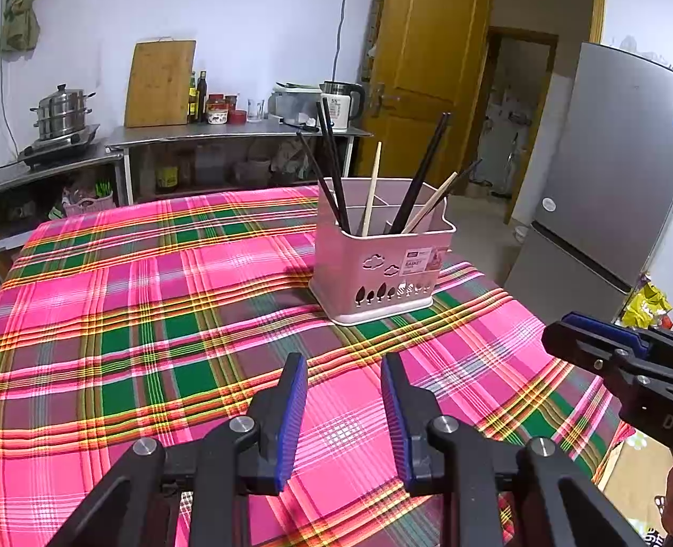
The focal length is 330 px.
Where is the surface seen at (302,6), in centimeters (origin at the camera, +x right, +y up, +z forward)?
(-20.2, 145.7, 132.7)

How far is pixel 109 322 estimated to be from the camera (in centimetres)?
30.6

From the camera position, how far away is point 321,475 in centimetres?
21.7

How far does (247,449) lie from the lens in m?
0.074

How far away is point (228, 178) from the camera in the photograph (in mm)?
1589

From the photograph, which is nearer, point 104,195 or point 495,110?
point 104,195

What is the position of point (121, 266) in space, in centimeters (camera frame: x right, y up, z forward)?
(-30.8, 1.2, 39.5)

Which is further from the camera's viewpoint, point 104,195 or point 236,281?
point 104,195

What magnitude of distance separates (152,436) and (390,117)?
1736 millimetres

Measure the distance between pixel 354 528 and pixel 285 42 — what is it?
191.7 centimetres

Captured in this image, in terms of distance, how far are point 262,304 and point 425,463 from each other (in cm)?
32.7

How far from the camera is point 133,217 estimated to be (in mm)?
528

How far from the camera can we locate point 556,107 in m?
2.147

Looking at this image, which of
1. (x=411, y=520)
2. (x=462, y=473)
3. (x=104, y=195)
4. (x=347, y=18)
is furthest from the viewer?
(x=347, y=18)

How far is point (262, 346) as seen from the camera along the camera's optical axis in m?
0.322

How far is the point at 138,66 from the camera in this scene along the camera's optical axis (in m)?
1.112

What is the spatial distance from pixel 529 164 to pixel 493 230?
777 mm

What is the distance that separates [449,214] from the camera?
111.32 inches

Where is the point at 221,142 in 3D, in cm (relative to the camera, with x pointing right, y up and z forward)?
(-58.4, 66.3, 148.8)

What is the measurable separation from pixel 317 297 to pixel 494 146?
3920 mm

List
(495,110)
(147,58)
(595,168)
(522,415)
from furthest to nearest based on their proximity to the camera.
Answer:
1. (495,110)
2. (147,58)
3. (595,168)
4. (522,415)

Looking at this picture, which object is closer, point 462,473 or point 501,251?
point 462,473

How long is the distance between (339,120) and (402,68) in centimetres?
51.5
